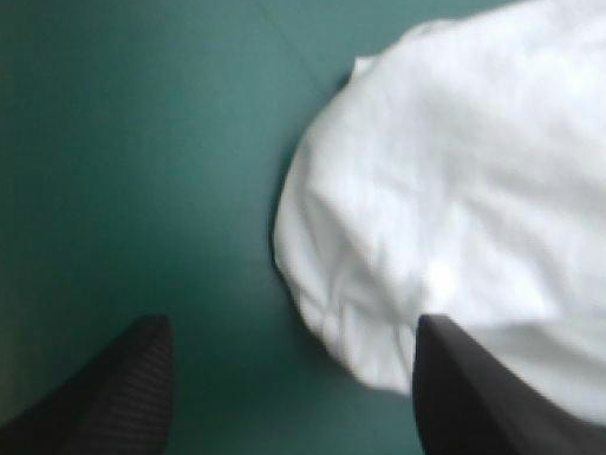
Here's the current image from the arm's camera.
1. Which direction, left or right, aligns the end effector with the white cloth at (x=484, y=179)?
right
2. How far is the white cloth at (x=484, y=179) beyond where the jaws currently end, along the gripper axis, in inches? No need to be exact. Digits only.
2
